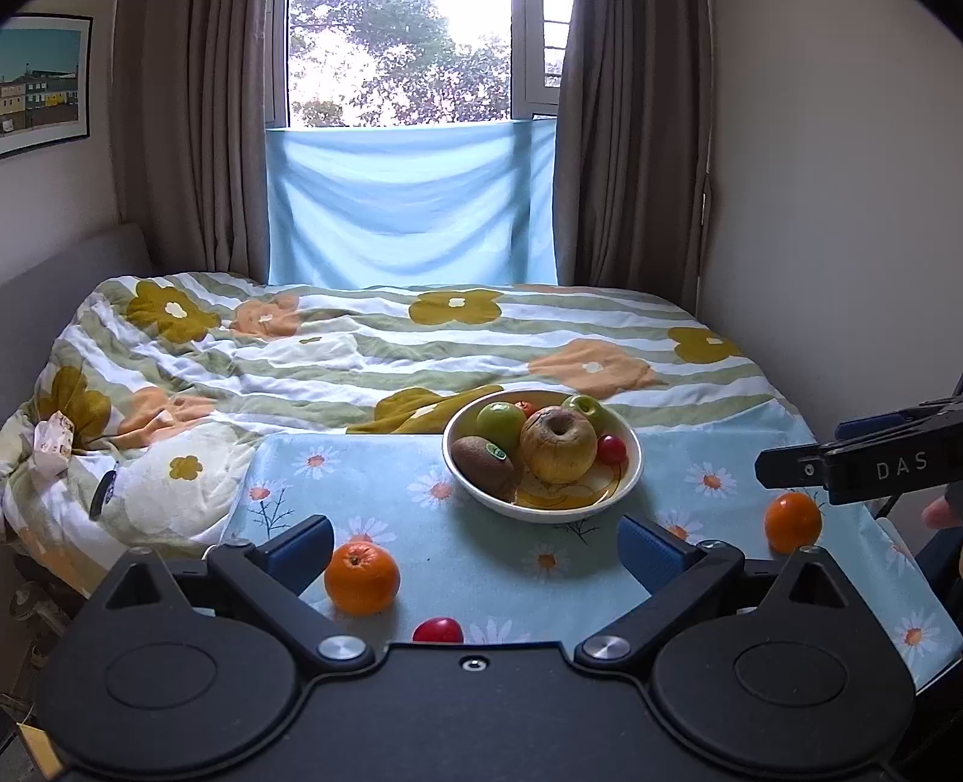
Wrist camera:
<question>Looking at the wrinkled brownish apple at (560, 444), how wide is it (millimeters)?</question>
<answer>69 millimeters</answer>
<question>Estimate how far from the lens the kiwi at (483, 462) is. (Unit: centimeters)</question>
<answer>39.4 centimeters</answer>
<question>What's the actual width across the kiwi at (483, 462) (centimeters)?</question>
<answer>4.0 centimeters</answer>
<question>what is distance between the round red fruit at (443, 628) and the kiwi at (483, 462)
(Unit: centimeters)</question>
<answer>15.7 centimeters</answer>
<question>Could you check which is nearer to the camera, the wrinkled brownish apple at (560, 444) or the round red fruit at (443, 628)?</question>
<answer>the round red fruit</answer>
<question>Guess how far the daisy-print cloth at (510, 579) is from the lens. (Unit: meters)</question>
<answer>0.341 meters</answer>
